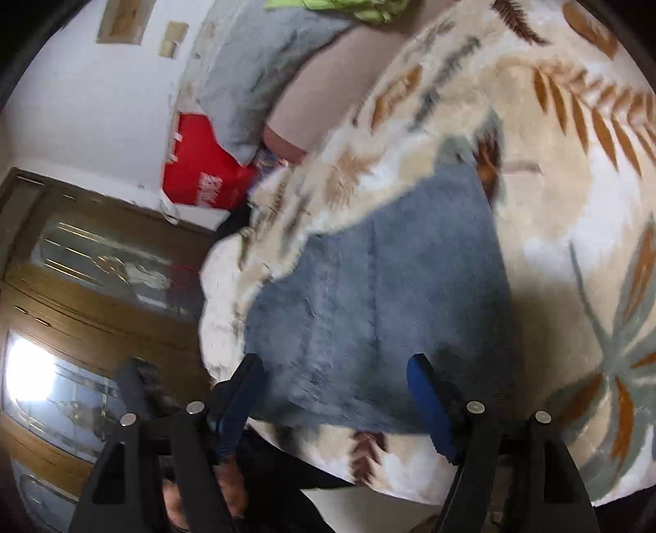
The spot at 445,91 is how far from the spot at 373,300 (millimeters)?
about 261 millimeters
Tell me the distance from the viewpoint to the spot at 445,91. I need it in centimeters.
about 20.6 centimeters
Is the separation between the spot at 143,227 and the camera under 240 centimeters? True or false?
true
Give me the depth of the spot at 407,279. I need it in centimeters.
about 17.3 centimeters
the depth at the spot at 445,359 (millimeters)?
about 133 millimeters
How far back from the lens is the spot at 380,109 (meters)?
about 0.341 meters
